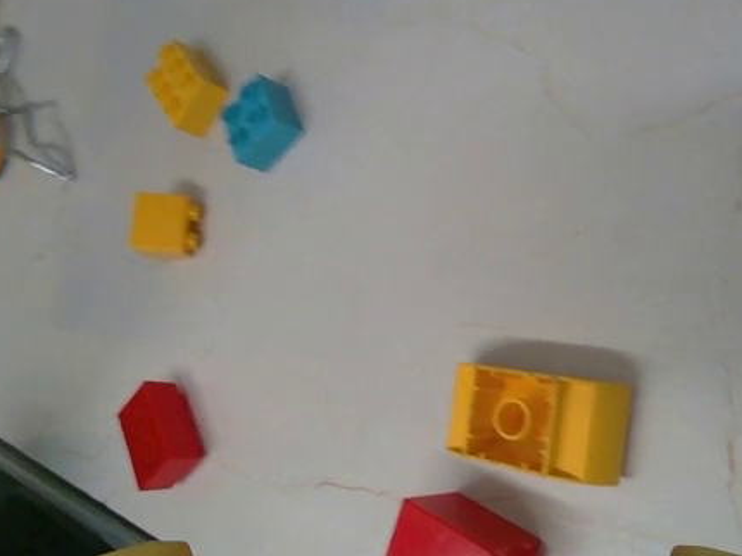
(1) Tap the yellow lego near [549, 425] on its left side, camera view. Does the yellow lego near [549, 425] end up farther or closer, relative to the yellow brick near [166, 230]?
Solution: farther
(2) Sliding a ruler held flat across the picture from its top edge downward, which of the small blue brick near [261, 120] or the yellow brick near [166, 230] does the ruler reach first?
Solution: the small blue brick
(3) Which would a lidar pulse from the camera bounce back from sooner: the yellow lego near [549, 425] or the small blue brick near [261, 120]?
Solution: the yellow lego
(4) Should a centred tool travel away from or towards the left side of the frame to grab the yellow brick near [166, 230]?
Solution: towards
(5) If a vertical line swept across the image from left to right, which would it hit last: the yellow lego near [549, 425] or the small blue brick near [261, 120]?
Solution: the yellow lego
